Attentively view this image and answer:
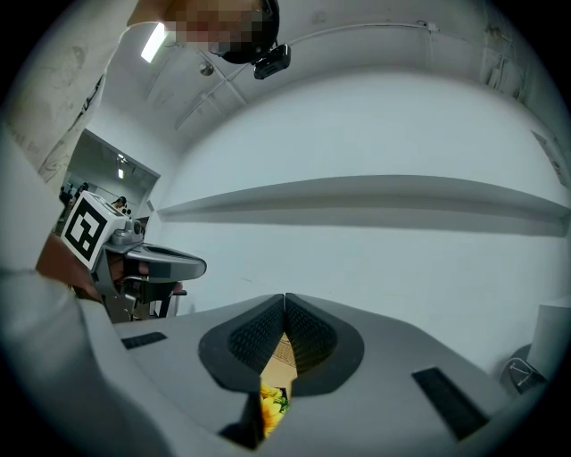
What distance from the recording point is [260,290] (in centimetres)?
66.8

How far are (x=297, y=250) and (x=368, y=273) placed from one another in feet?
1.08

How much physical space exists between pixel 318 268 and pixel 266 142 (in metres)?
0.85

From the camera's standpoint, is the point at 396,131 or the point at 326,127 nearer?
the point at 396,131

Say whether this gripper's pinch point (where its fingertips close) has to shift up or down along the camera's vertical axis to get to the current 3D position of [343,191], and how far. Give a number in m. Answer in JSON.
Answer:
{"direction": "up", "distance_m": 0.211}

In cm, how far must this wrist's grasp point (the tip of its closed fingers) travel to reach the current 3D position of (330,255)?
51.2

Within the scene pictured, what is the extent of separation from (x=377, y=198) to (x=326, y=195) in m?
0.25

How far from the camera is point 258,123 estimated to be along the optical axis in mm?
1020

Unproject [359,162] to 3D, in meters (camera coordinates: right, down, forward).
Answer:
(0.299, -0.260, 0.477)

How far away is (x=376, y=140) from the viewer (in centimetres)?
47.4

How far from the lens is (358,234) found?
0.54 metres

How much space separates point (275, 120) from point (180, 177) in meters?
1.63

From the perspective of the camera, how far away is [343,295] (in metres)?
0.49

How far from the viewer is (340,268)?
535mm

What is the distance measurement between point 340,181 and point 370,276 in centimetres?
40.5

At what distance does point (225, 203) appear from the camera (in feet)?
3.30

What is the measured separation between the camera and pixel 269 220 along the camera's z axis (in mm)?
782

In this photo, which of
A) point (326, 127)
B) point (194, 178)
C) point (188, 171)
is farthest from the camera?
point (188, 171)

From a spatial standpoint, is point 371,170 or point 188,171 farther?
point 188,171

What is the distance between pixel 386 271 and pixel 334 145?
60.3cm

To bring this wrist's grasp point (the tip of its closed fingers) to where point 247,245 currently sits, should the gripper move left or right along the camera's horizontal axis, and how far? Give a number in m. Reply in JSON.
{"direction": "left", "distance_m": 0.227}

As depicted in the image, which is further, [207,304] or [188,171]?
[188,171]

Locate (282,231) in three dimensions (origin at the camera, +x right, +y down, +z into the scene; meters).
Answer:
(-0.020, 0.030, 0.720)

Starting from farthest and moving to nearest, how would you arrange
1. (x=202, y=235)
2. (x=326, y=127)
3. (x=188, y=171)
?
1. (x=188, y=171)
2. (x=202, y=235)
3. (x=326, y=127)

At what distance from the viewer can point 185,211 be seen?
4.672 ft

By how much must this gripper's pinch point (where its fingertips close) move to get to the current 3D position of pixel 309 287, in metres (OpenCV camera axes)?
(0.110, 0.222, 0.460)

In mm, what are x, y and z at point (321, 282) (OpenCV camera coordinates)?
(154, 245, 551)
